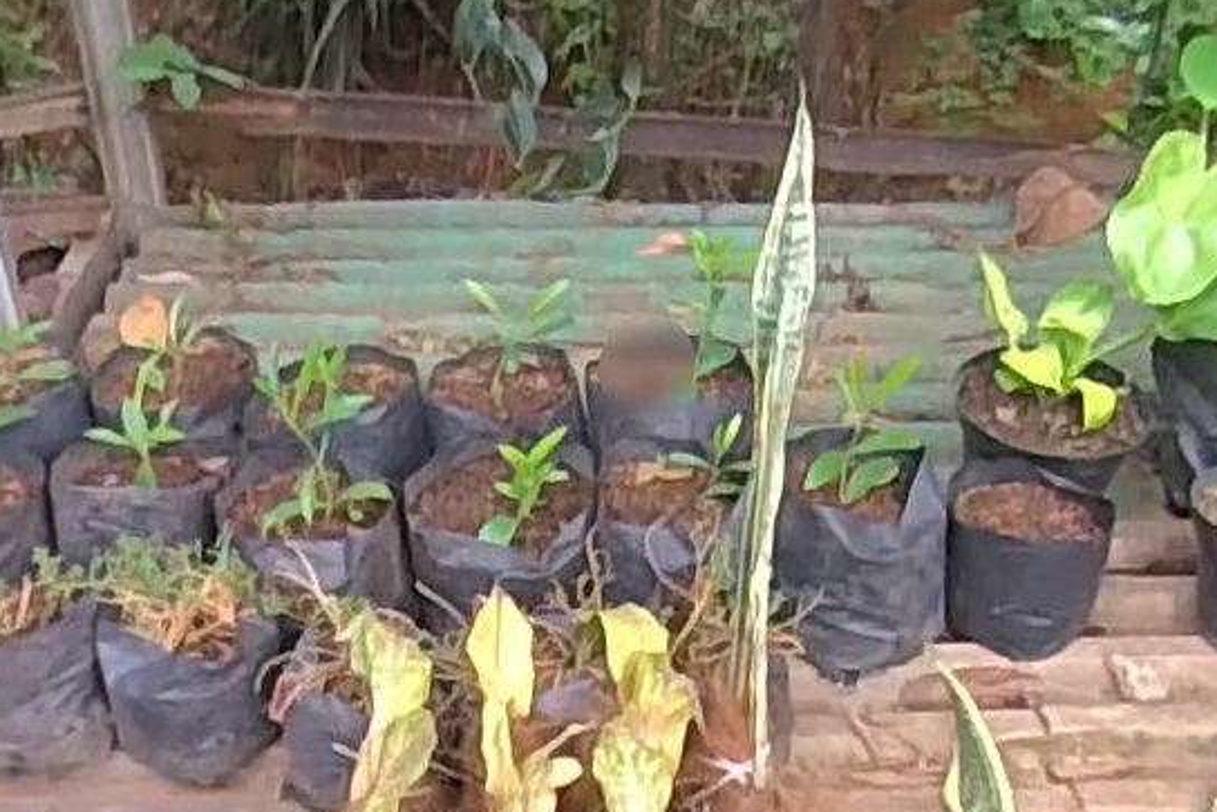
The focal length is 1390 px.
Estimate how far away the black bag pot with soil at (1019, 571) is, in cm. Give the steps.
Edges: (1026, 461), (1026, 661)
Real span ≈ 17.1 cm
Apparent span = 661 - 461 = 200 px
Depth = focal length × real span / apparent span = 1390 × 17.1 / 200 = 118.8 cm
